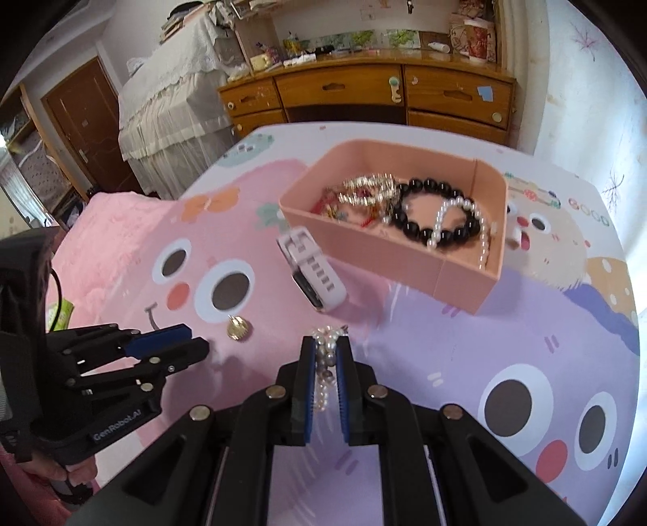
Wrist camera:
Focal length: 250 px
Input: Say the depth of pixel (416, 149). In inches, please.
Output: 8.2 in
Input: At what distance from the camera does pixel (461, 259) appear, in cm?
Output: 17.9 cm
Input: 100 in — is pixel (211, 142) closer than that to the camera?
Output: yes
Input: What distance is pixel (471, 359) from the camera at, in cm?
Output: 14.0 cm
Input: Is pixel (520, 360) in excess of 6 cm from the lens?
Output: yes
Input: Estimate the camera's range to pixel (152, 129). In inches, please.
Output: 42.2 in
